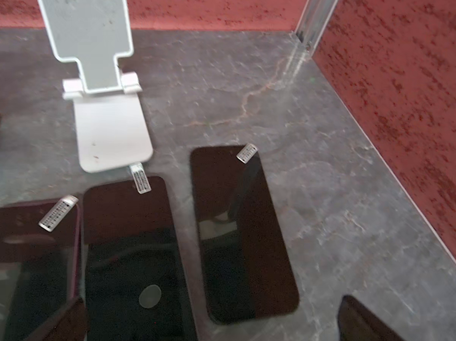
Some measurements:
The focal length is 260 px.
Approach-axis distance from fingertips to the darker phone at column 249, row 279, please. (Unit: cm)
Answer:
8.0
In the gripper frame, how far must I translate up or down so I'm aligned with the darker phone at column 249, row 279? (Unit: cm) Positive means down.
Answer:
+7.3
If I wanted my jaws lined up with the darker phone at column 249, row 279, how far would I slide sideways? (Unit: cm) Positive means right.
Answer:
+3.1
